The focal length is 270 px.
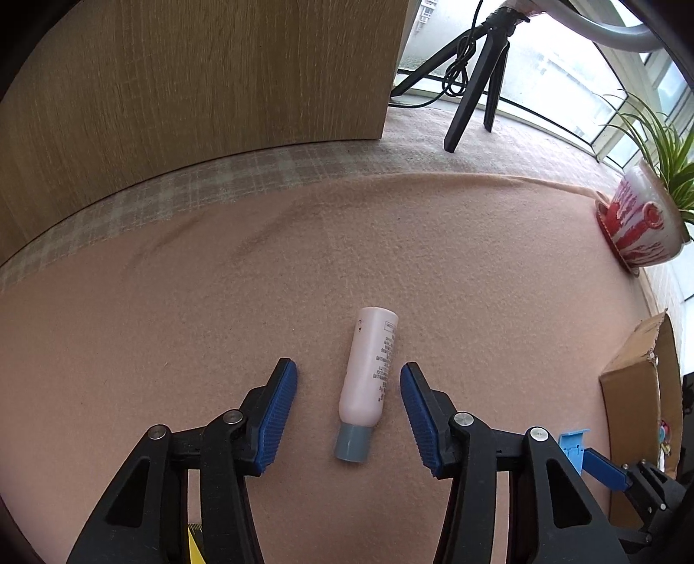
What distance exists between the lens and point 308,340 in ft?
0.43

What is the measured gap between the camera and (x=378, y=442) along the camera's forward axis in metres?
0.12

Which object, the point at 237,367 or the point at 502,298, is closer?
the point at 237,367

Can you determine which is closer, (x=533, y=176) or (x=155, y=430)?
(x=155, y=430)

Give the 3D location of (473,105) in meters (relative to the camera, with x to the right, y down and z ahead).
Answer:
(0.125, -0.190, 0.196)

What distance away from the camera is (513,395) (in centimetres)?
13.6

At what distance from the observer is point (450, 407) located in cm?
8.3

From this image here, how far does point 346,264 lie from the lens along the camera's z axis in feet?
0.50

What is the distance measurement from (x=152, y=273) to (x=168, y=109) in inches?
4.64

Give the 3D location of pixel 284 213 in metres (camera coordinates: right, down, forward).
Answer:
(-0.039, -0.051, 0.159)

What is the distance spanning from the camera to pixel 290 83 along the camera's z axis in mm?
145

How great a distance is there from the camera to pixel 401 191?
0.18 m

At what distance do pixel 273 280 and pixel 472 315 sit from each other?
0.12 meters

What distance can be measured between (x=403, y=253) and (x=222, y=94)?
16.9 cm

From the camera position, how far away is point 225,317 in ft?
0.42

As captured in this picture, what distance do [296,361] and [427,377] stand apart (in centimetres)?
6.9

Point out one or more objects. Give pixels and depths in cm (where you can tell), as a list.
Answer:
- tripod (473, 78)
- wooden panel (195, 87)
- grey cap (353, 443): 10.2 cm

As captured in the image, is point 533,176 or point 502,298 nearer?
point 502,298
